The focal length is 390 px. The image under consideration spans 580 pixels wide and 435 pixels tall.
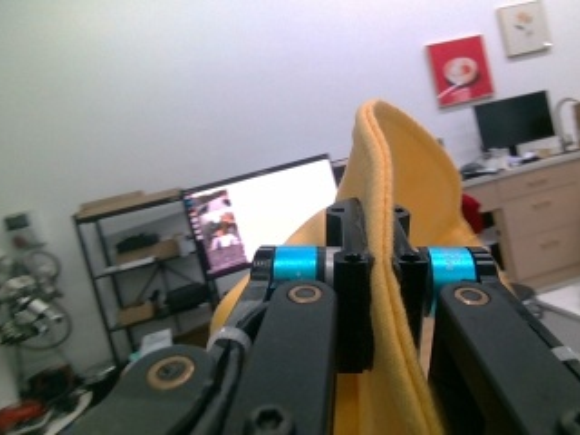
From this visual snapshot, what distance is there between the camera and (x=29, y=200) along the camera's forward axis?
293.0cm

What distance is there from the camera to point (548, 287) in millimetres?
2424

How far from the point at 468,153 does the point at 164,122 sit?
7.797 feet

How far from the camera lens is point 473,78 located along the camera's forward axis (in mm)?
3117

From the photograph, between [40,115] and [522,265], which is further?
[40,115]

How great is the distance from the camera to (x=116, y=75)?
294.9 cm

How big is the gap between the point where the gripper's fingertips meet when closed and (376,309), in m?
0.033

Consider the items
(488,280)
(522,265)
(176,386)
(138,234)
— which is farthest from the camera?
(138,234)

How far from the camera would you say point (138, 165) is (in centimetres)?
295.8

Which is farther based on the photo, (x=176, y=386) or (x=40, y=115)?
(x=40, y=115)

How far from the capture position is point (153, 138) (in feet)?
9.716

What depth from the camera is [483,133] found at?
290.8cm

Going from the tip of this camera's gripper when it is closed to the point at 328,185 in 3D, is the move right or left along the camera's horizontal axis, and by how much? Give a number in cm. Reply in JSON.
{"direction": "right", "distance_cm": 14.7}

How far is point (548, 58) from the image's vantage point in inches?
122.95

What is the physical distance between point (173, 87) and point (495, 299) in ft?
10.430

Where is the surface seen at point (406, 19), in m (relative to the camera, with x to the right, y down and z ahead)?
(0.937, -1.590, 3.062)

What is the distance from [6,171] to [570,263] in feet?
12.960

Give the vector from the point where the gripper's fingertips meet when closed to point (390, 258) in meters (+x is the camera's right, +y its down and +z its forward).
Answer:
(0.002, 0.002, -0.025)

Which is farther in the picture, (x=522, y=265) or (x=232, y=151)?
(x=232, y=151)

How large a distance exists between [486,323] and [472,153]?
3398mm

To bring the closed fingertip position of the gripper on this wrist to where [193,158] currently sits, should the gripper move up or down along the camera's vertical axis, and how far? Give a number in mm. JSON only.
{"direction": "up", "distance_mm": 441}

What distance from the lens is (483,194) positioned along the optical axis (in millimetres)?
2467

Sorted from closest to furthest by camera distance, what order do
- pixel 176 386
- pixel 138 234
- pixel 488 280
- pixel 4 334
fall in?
pixel 176 386, pixel 488 280, pixel 4 334, pixel 138 234

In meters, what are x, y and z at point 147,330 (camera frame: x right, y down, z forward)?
(-0.970, 0.780, 2.800)

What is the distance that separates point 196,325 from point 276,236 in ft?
4.742

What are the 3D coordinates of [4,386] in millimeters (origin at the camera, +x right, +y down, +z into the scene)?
(-1598, 955, 2363)

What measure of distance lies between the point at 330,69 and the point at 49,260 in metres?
2.451
